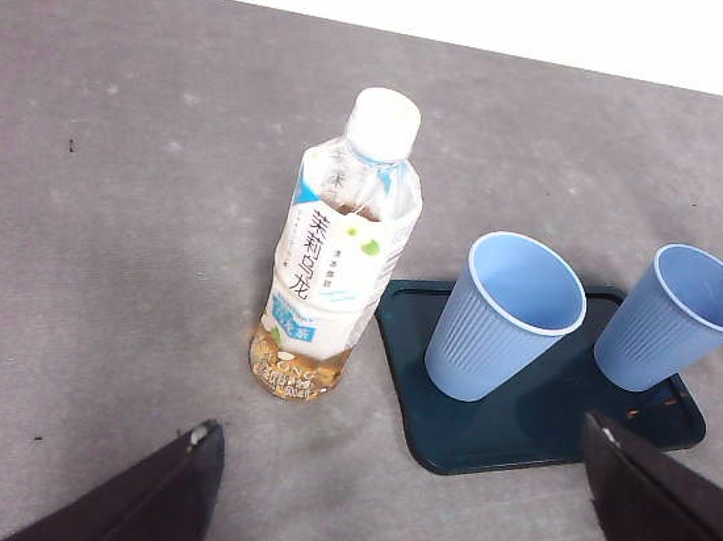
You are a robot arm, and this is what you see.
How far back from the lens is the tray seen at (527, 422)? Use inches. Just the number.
17.3
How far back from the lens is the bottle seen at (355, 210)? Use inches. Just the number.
10.8
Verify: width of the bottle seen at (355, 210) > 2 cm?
yes
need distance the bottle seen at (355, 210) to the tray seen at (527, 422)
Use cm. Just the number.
24.2
